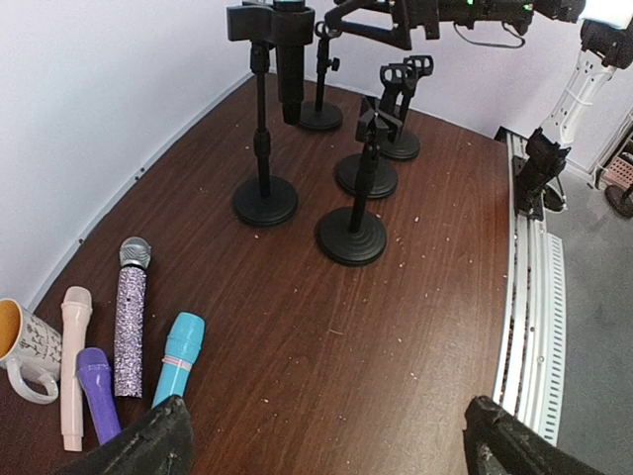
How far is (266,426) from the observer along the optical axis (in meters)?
0.36

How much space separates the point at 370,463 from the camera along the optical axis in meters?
0.34

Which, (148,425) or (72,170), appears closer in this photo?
(148,425)

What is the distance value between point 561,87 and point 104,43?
974 mm

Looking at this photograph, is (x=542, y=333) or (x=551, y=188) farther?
(x=551, y=188)

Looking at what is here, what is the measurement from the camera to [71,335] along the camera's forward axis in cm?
35.8

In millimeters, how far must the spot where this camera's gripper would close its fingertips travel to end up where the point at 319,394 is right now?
324

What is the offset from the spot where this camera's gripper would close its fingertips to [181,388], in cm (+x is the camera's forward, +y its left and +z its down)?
(26.2, 17.6, 11.8)

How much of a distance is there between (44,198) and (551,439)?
0.86 meters

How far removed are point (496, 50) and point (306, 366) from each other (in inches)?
31.03

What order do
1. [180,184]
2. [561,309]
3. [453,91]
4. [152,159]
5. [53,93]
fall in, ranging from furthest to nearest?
[453,91] → [152,159] → [180,184] → [561,309] → [53,93]

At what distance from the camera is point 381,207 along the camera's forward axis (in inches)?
22.55

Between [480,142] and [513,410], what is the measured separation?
60.8 cm

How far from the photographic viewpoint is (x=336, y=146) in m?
0.66

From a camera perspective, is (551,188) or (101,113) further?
(551,188)

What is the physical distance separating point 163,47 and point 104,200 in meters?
0.32

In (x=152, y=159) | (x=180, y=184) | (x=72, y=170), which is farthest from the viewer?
(x=152, y=159)

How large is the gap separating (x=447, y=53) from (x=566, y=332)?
0.67 metres

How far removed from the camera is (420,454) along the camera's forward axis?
34.9 cm

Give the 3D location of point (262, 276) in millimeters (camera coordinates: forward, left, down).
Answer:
(480, 91, 42)

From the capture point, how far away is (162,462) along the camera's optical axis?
0.242ft

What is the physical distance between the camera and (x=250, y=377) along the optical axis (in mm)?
395

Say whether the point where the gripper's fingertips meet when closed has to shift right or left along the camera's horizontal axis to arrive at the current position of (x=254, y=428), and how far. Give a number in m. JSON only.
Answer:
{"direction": "left", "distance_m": 0.087}

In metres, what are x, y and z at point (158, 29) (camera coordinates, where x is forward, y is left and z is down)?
(0.489, 0.318, -0.417)

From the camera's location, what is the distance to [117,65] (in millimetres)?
444

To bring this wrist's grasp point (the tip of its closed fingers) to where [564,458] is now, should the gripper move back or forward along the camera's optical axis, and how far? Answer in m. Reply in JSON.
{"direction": "back", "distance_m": 0.041}

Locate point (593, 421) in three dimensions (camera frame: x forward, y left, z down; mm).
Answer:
(361, -427, 275)
